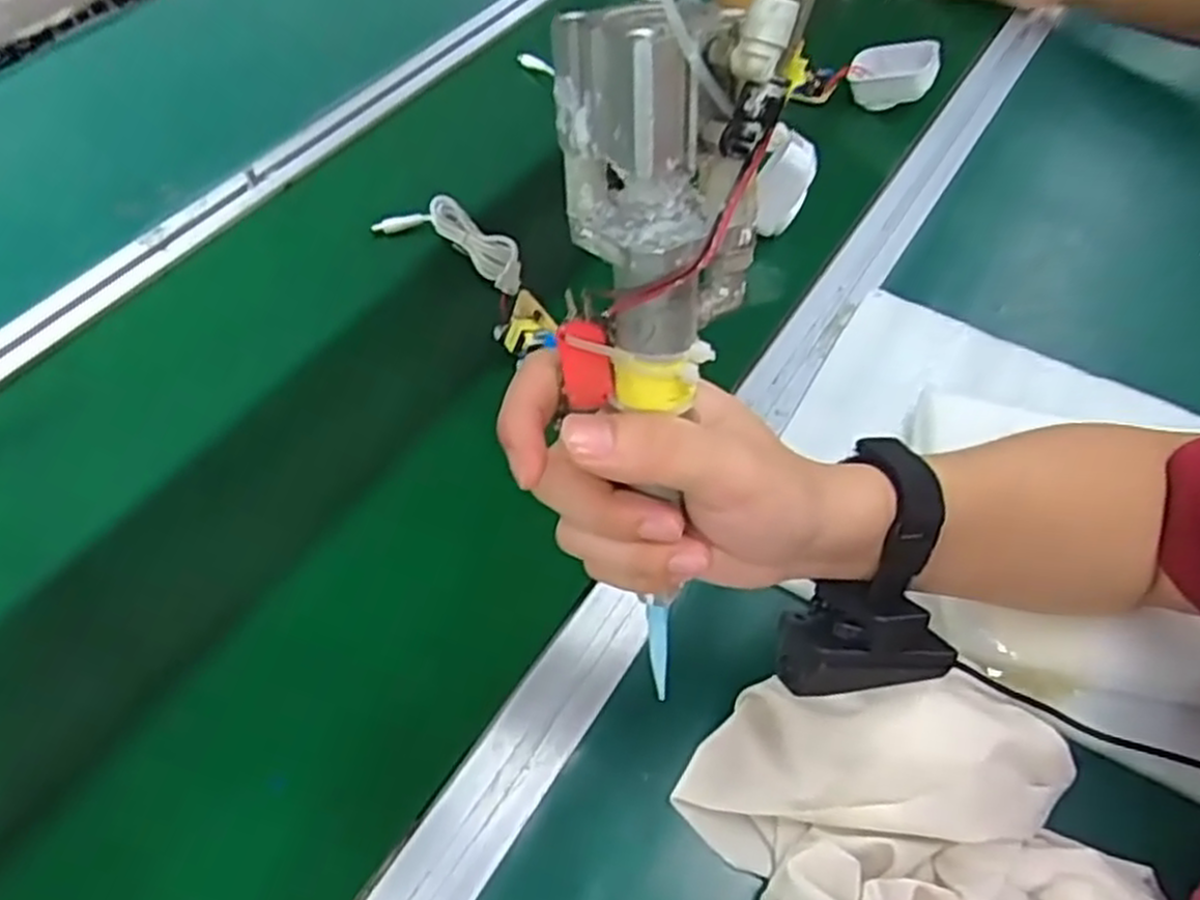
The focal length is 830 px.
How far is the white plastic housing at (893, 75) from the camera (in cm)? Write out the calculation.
Endpoints: (846, 74), (937, 74)
Physical size ≈ 7.9 cm
Size in pixels = 937 - 846 = 91 px
Depth = focal length · physical size / size in pixels = 830 · 7.9 / 91 = 72.1 cm
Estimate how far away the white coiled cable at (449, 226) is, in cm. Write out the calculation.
Endpoints: (374, 224), (518, 293)
Physical size ≈ 11.6 cm
Size in pixels = √((518 - 374)² + (293 - 224)²) = 160 px
Depth = focal length · physical size / size in pixels = 830 · 11.6 / 160 = 60.2 cm
